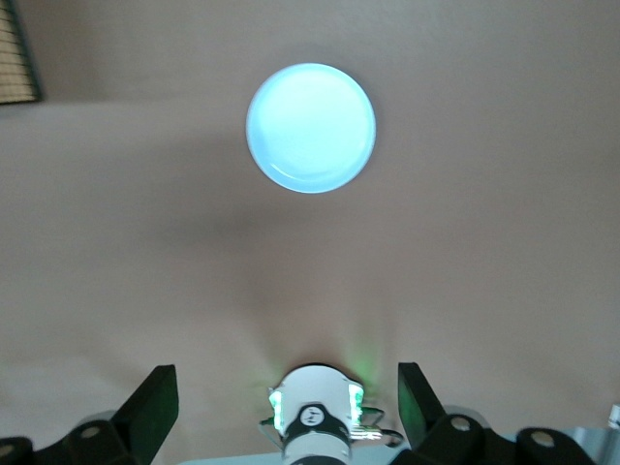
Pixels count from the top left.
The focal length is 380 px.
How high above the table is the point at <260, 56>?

0 millimeters

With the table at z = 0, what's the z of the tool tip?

448 millimeters

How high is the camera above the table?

574 millimeters

